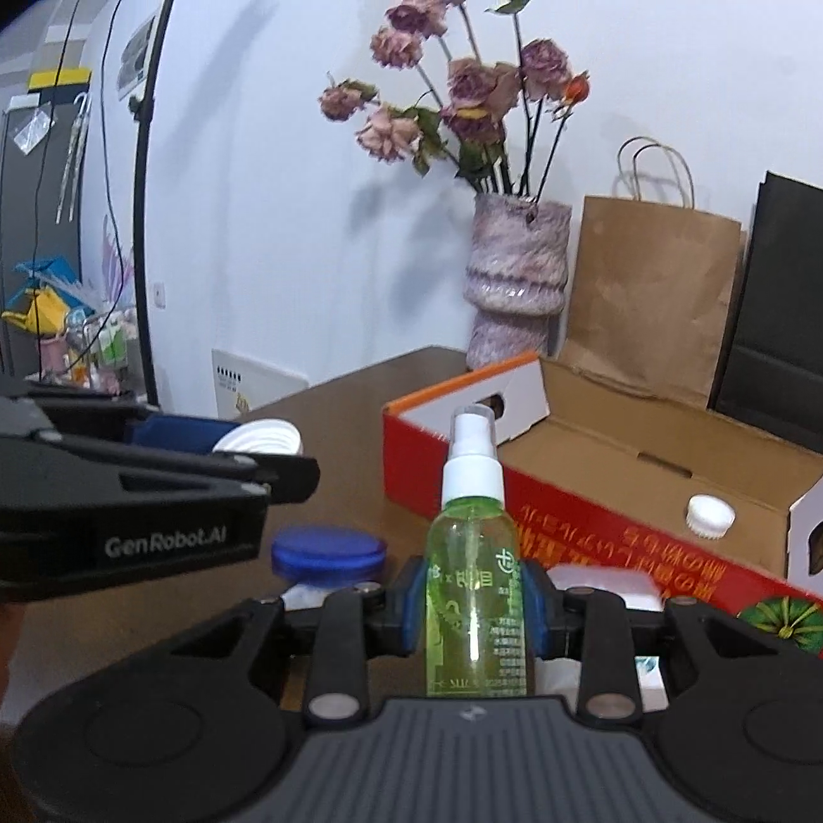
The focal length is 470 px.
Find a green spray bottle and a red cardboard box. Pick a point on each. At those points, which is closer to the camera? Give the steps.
Green spray bottle: at (477, 570), depth: about 12.8 cm
Red cardboard box: at (601, 526), depth: about 24.7 cm
Comparison: 12.8 < 24.7
Closer: green spray bottle
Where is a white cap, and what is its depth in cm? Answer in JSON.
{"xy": [709, 516], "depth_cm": 34.0}
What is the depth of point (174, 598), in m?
0.230
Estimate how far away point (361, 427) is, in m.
0.454
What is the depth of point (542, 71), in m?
0.346
